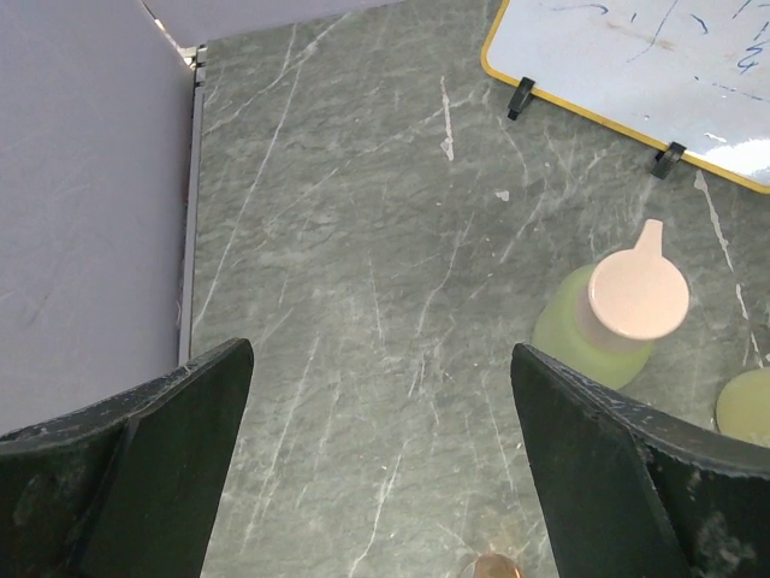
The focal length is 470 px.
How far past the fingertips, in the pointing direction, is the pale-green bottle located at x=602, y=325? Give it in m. 0.061 metres
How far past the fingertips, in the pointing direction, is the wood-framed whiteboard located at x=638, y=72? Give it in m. 0.338 metres
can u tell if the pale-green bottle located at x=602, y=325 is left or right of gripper Right
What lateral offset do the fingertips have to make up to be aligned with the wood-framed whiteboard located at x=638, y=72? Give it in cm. Right 22.1 centimetres
